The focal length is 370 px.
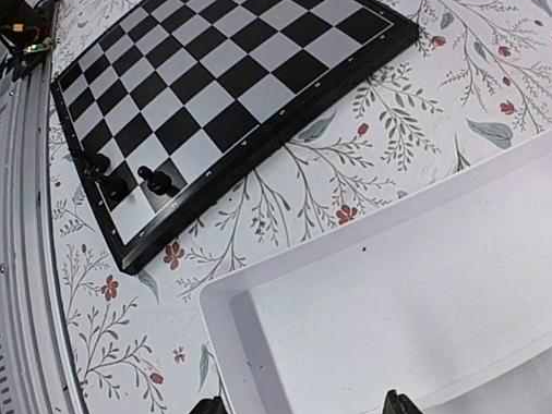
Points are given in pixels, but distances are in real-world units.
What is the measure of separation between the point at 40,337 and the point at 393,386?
0.288 metres

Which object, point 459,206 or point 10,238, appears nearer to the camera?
point 459,206

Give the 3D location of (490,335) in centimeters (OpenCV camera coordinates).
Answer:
(11.8, 7.0, 17.3)

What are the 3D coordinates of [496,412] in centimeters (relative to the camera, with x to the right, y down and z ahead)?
(12.0, 11.2, 15.7)

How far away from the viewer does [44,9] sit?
1.631 ft

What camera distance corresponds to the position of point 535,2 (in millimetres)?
237

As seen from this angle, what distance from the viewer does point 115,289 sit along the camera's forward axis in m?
0.261

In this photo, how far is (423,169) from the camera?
220mm

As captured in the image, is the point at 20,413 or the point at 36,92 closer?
the point at 20,413

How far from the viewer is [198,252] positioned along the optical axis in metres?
0.249

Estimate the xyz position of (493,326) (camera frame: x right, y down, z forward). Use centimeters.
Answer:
(12.0, 6.6, 17.4)

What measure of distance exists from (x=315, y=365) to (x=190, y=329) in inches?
3.40

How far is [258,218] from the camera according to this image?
0.799ft

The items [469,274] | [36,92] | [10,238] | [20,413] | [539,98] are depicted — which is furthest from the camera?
[36,92]

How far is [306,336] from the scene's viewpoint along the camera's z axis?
206mm

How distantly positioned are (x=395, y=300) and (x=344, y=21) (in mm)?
208

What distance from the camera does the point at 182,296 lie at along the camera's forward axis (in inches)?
9.49

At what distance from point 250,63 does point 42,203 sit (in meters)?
0.245

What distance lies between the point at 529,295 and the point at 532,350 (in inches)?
1.40

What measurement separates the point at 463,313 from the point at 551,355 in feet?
0.201

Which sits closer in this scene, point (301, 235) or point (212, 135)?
point (301, 235)

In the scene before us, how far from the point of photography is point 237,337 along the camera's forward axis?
21.5 cm

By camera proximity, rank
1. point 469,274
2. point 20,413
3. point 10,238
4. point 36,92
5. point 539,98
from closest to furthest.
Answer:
point 469,274
point 539,98
point 20,413
point 10,238
point 36,92
